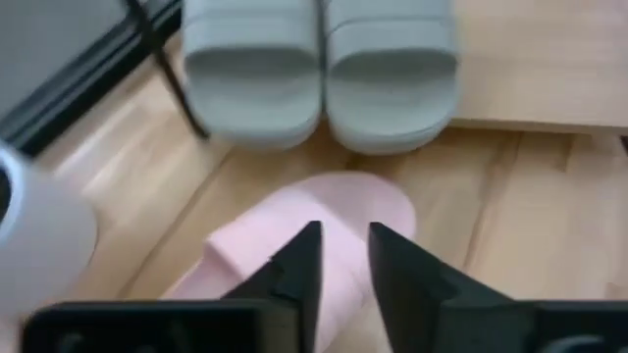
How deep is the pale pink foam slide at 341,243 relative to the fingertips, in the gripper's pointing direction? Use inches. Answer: Along the tool axis, the pale pink foam slide at 341,243 sits beyond the tool tip by 2.8 in.
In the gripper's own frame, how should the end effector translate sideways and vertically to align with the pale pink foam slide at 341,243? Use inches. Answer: To center the pale pink foam slide at 341,243 on the tool axis, the gripper moves 0.2 in right and 1.9 in down.
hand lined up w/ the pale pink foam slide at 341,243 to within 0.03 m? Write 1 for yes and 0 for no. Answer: 0
